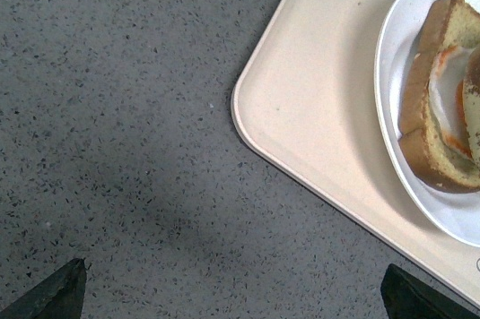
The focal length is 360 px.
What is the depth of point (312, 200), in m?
0.257
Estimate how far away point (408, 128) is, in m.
0.279
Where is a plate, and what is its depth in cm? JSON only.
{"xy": [459, 214], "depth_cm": 28.7}
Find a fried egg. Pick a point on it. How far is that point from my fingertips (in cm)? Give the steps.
Where the fingertips would meet: pixel (230, 284), depth ≈ 10.2 cm
Fried egg: pixel (449, 66), depth ≈ 26.6 cm
Forward = object depth - fingertip depth = 26.6 - 10.2 = 16.4 cm
Right of the fingertips ≈ 17.9 cm
Down from the fingertips ≈ -12.8 cm
Total distance = √(forward² + right² + down²) = √(16.4² + 17.9² + (-12.8)²) = 27.4 cm
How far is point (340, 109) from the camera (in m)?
0.273
